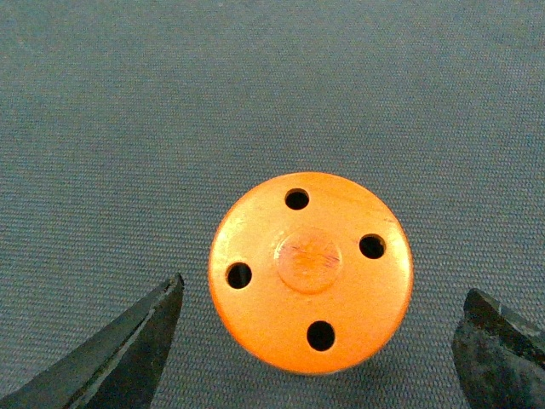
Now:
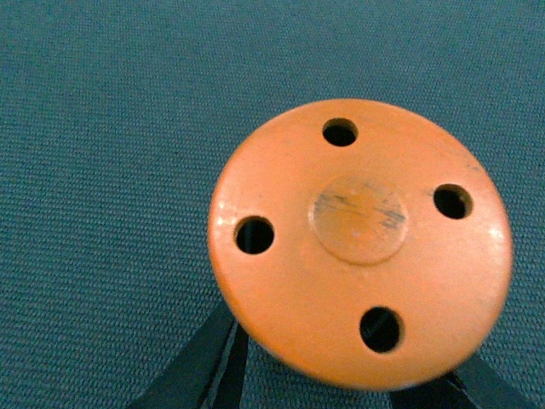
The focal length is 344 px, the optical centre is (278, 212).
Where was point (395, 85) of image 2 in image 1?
[372, 119]
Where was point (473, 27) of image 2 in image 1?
[443, 62]
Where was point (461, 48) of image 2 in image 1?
[431, 82]
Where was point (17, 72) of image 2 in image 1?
[52, 126]
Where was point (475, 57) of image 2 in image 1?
[444, 89]
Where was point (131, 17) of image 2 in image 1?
[144, 71]
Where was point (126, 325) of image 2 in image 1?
hidden
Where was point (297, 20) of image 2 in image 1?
[286, 65]
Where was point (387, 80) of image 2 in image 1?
[365, 115]
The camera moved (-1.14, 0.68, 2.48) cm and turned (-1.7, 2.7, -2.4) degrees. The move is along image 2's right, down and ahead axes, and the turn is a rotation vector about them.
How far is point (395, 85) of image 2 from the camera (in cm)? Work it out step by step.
Match in image 1: (372, 119)
Lens distortion: small
With the camera's turn undone = (372, 119) rotated by (1.7, -2.7, 2.4) degrees = (359, 113)
Disparity in x = 359 - 395 = -36 px
Pixels from centre = 359 - 278 = 81 px
Depth = (focal length * move right - pixels from centre * move ahead) / disparity = (344 * (-1.14) - 81 * 2.48) / (-36) = (-392.16 - 200.88) / (-36) = -593.04 / (-36) = 16.5 cm
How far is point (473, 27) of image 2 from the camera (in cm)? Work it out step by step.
Match in image 1: (443, 62)
Lens distortion: small
With the camera's turn undone = (443, 62) rotated by (1.7, -2.7, 2.4) degrees = (432, 60)
Disparity in x = 432 - 473 = -41 px
Pixels from centre = 432 - 278 = 154 px
Depth = (focal length * move right - pixels from centre * move ahead) / disparity = (344 * (-1.14) - 154 * 2.48) / (-41) = (-392.16 - 381.92) / (-41) = -774.08 / (-41) = 18.9 cm
